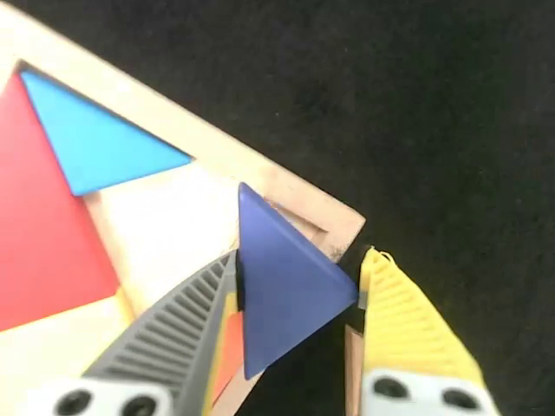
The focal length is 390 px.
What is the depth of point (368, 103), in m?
0.138
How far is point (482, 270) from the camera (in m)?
0.173
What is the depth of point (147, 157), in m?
0.125
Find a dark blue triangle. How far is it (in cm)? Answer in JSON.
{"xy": [285, 286], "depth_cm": 12.0}
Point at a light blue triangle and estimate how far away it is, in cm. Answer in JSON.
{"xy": [95, 138], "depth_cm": 11.9}
